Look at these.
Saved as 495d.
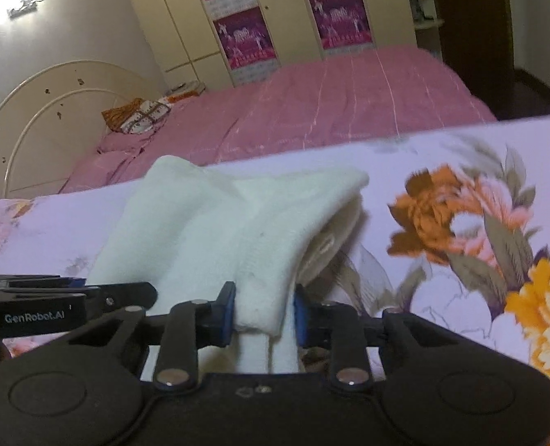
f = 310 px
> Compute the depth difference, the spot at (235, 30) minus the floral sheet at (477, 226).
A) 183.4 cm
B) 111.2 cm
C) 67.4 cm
A
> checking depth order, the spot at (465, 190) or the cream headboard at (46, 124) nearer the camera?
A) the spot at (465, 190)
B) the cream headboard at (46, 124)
A
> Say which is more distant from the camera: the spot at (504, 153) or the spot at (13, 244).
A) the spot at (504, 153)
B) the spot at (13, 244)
B
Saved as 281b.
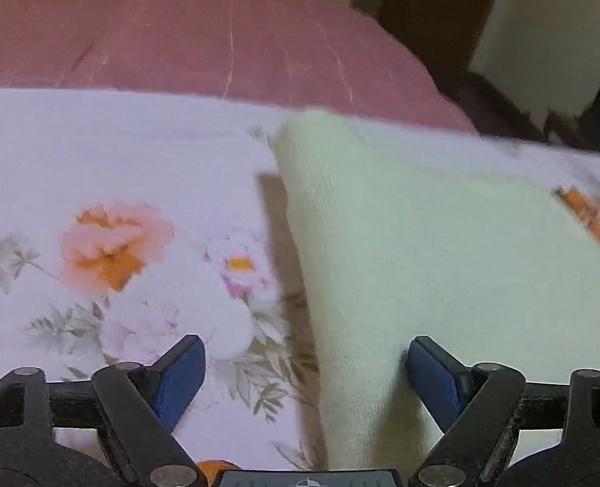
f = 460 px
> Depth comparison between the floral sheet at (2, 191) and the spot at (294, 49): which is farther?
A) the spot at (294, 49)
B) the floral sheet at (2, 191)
A
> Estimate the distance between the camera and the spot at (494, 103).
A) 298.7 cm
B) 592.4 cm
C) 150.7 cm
A
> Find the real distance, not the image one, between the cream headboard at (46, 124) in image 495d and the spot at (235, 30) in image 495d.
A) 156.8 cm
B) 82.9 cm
A
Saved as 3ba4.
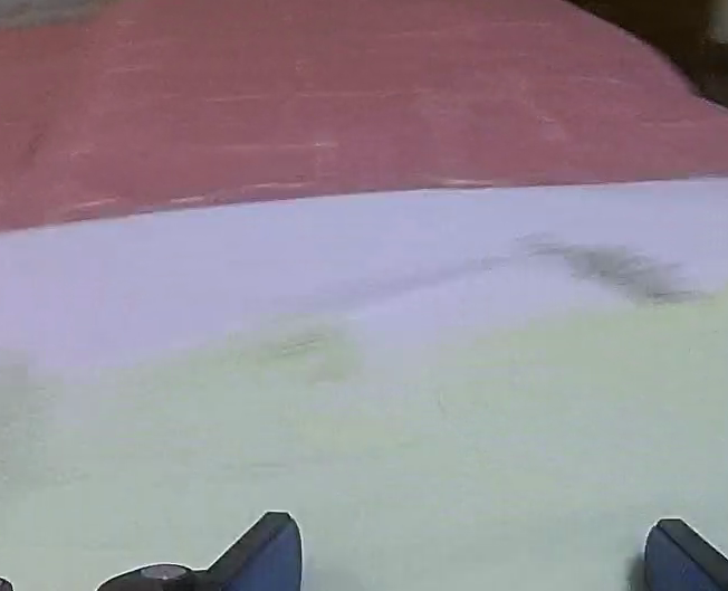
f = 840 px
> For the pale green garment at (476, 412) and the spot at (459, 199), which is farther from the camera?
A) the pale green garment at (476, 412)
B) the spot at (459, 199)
B
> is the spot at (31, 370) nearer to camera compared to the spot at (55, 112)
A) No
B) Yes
B
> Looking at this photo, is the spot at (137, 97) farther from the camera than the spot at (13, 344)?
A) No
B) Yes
B
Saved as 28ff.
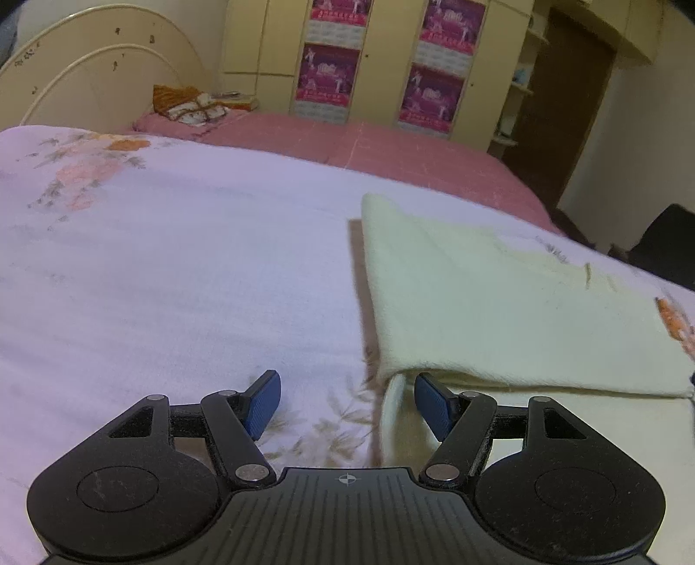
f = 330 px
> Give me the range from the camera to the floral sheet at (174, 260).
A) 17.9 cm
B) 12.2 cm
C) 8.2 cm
A
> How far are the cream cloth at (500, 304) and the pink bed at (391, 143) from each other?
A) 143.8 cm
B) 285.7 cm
A
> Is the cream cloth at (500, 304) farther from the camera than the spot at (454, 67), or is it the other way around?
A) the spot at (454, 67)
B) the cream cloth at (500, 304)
A
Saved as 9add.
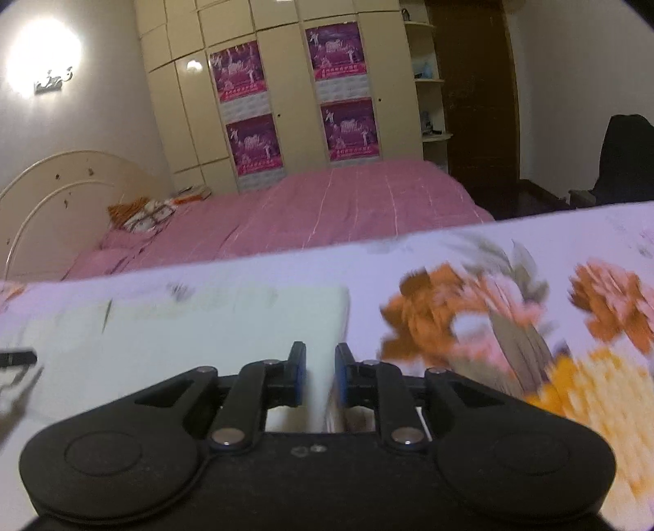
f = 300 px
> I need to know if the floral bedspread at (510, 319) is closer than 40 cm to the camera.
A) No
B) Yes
B
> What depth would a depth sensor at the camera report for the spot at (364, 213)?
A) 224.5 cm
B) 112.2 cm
B
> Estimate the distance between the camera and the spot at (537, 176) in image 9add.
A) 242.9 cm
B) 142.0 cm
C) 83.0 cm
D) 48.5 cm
A
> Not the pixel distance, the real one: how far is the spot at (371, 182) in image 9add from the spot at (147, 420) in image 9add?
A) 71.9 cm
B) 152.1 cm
B
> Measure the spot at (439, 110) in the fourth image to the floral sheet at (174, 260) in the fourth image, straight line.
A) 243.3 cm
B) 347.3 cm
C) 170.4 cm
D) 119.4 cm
A
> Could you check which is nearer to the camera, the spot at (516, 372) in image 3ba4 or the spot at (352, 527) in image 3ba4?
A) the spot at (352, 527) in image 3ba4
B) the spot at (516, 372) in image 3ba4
A
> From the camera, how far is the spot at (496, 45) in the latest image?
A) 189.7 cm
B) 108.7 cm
A
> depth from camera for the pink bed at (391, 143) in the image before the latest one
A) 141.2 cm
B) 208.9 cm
A
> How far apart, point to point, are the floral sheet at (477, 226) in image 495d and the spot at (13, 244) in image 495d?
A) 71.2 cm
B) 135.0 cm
A
